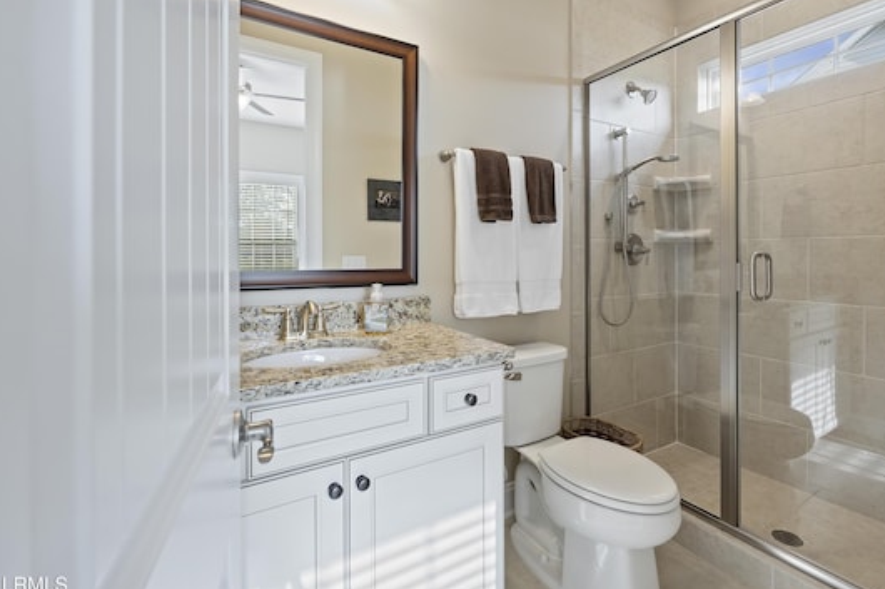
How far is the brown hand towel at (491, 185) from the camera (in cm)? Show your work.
Edges: (488, 149), (496, 222)
Physical size ≈ 29.0 cm
Size in the image = √((496 − 488)² + (222 − 149)²) = 73 px
Focal length ≈ 430 px
Depth = focal length × physical size ÷ size in the image = 430 × 29.0 ÷ 73 = 170.8 cm
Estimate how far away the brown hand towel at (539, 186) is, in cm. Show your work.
Edges: (538, 157), (545, 223)
Physical size ≈ 28.2 cm
Size in the image = √((545 − 538)² + (223 − 157)²) = 66 px
Depth = focal length × physical size ÷ size in the image = 430 × 28.2 ÷ 66 = 183.7 cm
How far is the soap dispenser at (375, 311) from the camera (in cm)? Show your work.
Edges: (375, 282), (375, 333)
Physical size ≈ 17.5 cm
Size in the image = 333 − 282 = 51 px
Depth = focal length × physical size ÷ size in the image = 430 × 17.5 ÷ 51 = 147.5 cm
